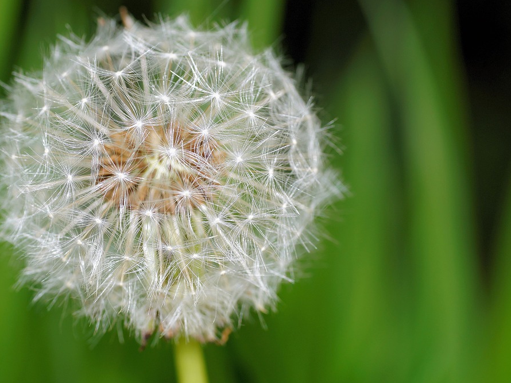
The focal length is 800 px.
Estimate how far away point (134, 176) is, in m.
0.10
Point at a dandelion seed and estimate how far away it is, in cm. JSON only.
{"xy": [159, 177], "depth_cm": 9.5}
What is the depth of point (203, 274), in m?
0.10
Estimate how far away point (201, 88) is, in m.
0.10
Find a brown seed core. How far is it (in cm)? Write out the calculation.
Pixel: (160, 169)
Edge pixels: (99, 171), (222, 166)
Span in pixels = sqrt((222 - 99)^2 + (171 - 166)^2) = 123 px
Real span: about 1.5 cm
Depth = focal length * real span / span in pixels = 800 * 1.5 / 123 = 9.8 cm
